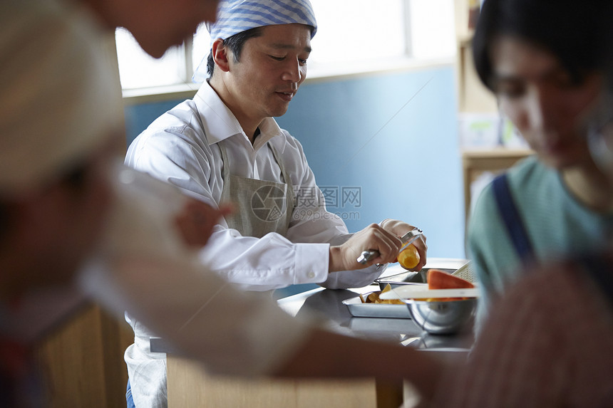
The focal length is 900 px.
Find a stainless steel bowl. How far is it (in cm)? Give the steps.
Pixel: (442, 315)
Opposite edges: (409, 312), (474, 315)
Span in pixels = sqrt((474 - 409)^2 + (315 - 312)^2) = 65 px
True span ≈ 14.5 cm
Depth = focal length * true span / span in pixels = 900 * 14.5 / 65 = 200.8 cm
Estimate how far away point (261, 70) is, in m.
2.989
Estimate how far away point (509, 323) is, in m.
1.296
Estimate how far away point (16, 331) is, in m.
1.285
